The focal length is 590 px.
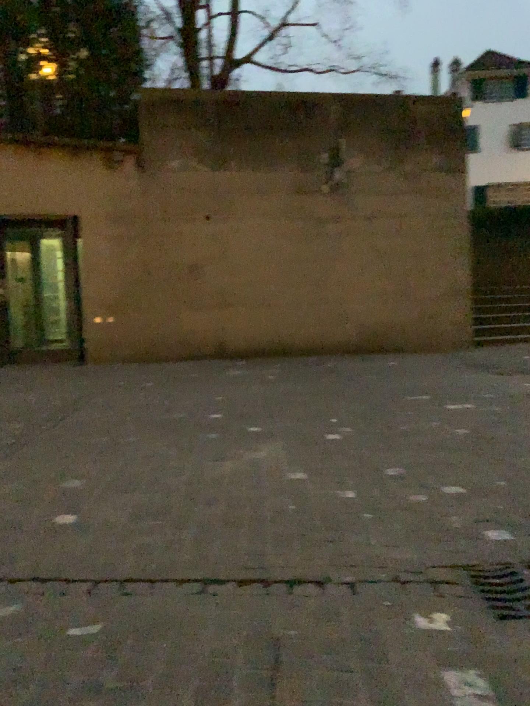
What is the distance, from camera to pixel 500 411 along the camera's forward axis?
15.1 feet

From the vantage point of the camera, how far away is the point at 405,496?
3008mm

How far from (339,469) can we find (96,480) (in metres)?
1.39

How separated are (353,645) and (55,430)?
10.4ft

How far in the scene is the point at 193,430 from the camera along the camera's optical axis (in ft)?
14.2

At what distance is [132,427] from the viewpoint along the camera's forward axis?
14.4 ft

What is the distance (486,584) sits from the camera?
7.05ft

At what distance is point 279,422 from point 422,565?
2.30 m

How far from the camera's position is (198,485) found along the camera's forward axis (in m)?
3.21

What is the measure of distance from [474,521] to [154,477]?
1712mm

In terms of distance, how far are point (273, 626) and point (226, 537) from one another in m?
0.72

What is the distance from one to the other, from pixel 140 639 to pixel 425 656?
850 millimetres

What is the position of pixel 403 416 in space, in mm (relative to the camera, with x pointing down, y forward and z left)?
(553, 4570, -1080)

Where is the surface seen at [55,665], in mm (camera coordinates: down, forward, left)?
(906, 1669, 591)

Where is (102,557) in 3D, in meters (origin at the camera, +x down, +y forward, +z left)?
(0.86, 2.39, 0.66)

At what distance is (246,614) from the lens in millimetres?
1952

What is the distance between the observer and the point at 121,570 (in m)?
2.28

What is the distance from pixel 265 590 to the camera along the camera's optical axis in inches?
83.7
